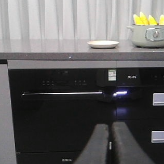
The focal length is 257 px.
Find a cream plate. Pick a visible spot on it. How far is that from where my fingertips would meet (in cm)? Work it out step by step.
Where the fingertips would meet: at (110, 139), depth: about 12.0 cm
Cream plate: at (103, 43), depth: about 163.7 cm
Forward = object depth - fingertip depth = 163.7 - 12.0 = 151.7 cm
Right of the fingertips: about -4.2 cm
Down from the fingertips: about -23.4 cm
Total distance = sqrt(forward^2 + right^2 + down^2) = sqrt(151.7^2 + (-4.2)^2 + (-23.4)^2) = 153.6 cm
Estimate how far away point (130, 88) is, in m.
1.463
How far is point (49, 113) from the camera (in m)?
1.462
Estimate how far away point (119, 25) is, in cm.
199.7
